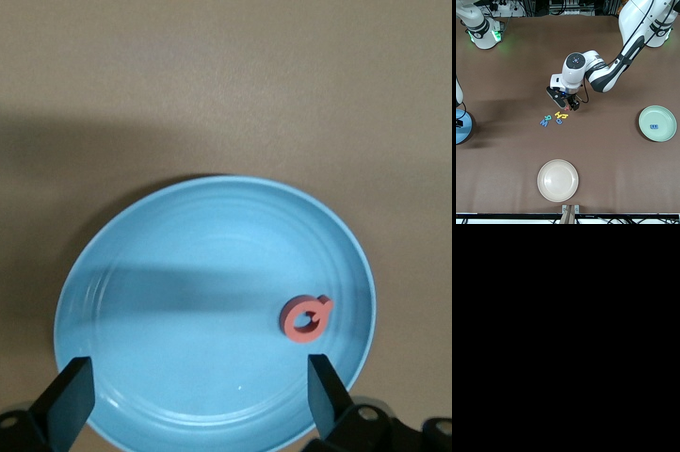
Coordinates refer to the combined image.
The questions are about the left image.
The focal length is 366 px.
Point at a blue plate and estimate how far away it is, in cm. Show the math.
Position in the image: (158, 283)
Edges: (56, 314), (375, 314)
Apparent span = 375 - 56 = 319 px
Real span ~ 19.4 cm
Distance from the camera = focal length * real span / apparent span = 366 * 19.4 / 319 = 22.3 cm
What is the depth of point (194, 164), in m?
0.22
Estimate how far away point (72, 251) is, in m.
0.22
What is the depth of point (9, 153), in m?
0.20
